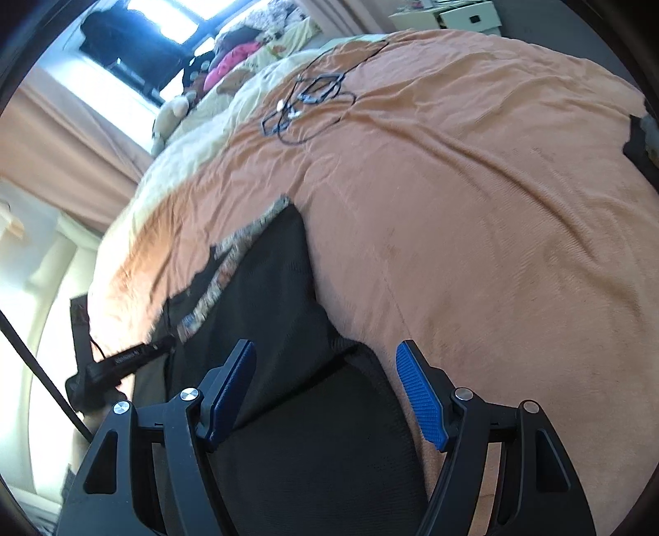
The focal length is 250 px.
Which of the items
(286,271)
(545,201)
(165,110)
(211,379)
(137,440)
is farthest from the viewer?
(165,110)

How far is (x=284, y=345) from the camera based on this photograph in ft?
0.713

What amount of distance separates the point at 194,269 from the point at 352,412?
1.277 feet

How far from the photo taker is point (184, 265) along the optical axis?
18.81 inches

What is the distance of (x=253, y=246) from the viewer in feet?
1.042

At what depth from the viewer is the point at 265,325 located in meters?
0.247

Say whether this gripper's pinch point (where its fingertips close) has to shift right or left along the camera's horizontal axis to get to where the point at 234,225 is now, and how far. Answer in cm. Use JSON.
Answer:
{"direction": "left", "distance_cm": 15.1}

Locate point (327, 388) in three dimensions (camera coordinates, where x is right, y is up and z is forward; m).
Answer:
(-0.002, -0.081, 0.186)

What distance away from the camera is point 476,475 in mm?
42

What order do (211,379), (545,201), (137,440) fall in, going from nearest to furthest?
1. (137,440)
2. (211,379)
3. (545,201)

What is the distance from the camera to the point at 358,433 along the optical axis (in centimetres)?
15.8

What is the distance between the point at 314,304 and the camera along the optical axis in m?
0.231

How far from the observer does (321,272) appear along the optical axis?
255 mm

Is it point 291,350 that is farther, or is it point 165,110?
point 165,110

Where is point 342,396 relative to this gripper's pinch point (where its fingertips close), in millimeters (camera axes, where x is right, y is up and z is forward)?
(8, -48, 48)

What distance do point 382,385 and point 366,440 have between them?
0.134 feet

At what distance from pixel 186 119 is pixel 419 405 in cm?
142.6

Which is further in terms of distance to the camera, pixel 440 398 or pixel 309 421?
pixel 309 421

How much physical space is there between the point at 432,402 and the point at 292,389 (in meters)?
0.143

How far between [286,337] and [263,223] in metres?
0.161

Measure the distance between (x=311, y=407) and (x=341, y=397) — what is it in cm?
2.6

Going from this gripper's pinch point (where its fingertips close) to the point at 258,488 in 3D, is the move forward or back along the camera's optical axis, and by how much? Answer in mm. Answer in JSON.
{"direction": "forward", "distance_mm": 37}

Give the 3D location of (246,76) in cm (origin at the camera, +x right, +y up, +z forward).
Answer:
(-37.8, 93.1, 90.2)

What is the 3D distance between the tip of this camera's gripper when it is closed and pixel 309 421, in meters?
0.089

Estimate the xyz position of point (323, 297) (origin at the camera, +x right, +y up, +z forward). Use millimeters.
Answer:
(-6, -16, 241)

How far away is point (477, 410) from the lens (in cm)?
6.5
